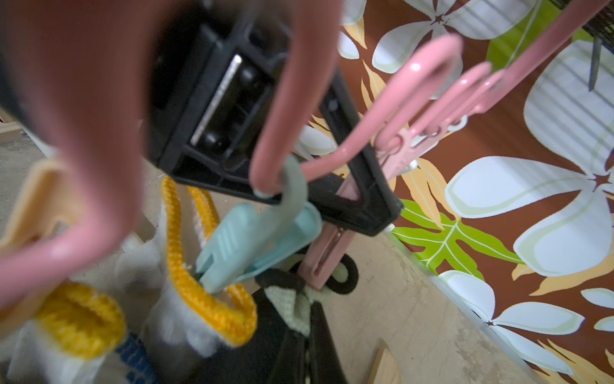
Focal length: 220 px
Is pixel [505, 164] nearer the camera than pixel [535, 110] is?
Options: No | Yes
No
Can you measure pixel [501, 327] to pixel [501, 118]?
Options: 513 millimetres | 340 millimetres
340 millimetres
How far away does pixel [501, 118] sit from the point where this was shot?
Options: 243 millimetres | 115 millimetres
243 millimetres
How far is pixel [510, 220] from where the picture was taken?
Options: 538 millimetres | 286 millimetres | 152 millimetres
286 millimetres
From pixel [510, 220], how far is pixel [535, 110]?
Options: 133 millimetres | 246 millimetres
133 millimetres
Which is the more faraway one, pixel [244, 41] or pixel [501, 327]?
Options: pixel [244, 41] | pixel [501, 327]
pixel [501, 327]
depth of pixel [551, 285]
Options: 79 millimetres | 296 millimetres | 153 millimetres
296 millimetres
